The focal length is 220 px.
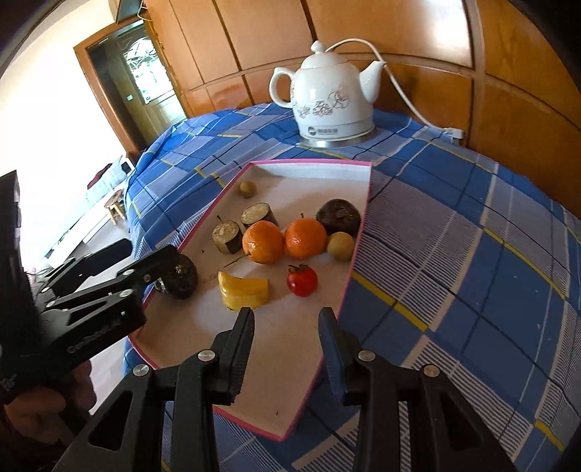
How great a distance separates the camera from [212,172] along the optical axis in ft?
1.233

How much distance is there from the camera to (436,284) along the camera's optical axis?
0.173 metres

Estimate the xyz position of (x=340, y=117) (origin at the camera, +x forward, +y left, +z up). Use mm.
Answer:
(310, -90, 224)

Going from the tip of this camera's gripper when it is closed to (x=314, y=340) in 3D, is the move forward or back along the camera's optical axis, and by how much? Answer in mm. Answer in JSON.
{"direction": "forward", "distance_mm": 40}

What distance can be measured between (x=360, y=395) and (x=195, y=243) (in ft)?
0.818

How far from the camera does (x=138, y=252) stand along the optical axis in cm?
30.0

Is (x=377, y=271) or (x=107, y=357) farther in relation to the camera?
(x=107, y=357)

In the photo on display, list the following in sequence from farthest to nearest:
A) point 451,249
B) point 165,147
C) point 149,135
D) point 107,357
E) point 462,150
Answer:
point 149,135 > point 107,357 > point 165,147 > point 462,150 > point 451,249

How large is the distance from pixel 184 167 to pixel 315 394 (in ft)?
1.855

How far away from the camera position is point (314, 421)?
130 millimetres

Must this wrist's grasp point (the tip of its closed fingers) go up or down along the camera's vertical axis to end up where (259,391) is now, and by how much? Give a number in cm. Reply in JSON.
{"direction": "down", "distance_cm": 7.3}

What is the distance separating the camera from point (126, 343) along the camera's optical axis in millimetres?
214

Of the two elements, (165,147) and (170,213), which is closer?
(170,213)

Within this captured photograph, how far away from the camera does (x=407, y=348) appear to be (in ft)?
0.483

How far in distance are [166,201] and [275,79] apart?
12.85 inches

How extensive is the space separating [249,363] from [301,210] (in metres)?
0.182

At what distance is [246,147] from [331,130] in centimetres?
18.7

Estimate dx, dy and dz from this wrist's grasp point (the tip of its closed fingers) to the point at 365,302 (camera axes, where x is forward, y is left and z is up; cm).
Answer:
(5.2, -6.7, -0.6)

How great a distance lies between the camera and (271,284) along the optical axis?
0.213 metres

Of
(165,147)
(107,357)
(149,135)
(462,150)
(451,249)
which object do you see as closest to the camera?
(451,249)

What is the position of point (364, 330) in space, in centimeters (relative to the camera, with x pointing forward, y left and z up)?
(16.7, -6.4, -6.3)

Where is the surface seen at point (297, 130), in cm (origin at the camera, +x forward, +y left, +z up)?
(44.2, -2.6, 27.3)

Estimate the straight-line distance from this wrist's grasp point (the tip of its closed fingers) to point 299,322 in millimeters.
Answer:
58

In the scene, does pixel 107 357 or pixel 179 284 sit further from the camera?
pixel 107 357

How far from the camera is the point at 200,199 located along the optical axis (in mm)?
346

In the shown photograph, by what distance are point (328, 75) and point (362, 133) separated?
0.400 feet

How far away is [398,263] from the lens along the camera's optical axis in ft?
0.642
